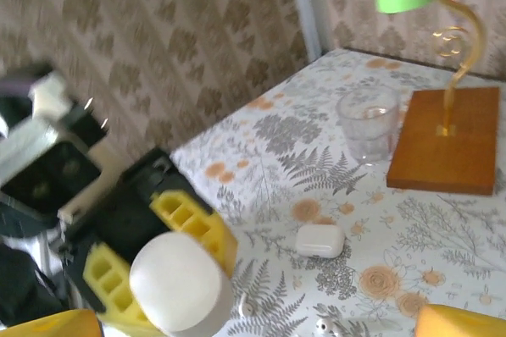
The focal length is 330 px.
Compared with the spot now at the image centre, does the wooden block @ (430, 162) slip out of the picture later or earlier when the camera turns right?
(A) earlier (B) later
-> B
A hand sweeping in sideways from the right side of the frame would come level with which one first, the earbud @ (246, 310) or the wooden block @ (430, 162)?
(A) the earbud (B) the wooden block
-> B
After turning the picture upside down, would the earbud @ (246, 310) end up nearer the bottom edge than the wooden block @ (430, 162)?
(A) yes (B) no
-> B
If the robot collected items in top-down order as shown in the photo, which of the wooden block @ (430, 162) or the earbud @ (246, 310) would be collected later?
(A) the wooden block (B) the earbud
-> B
